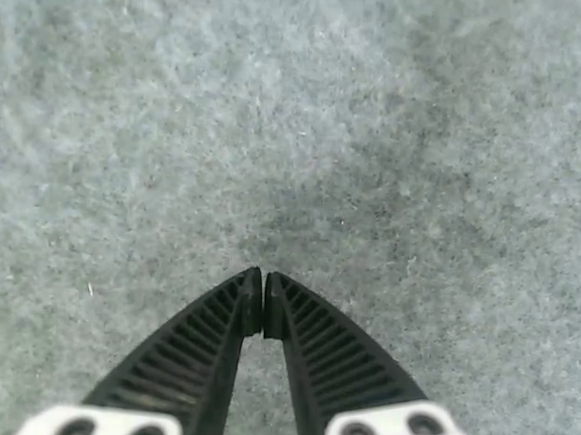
**The spot at (167, 247) to the bare grey desk located at (410, 130), how far in inches?**
3.6 in

**Work out how far the spot at (312, 98) is from the camera's viewpoint. Report lengths in inches.**
5.5 in

**Can you tell if the bare grey desk located at (410, 130) is more than 10 in away from the camera? Yes or no?**
no

**Find the distance between the spot at (127, 203) and the camera. Report lengths in inches.**
5.4 in

**which of the spot at (444, 399) and the spot at (105, 29) does the camera see from farther away**
the spot at (444, 399)

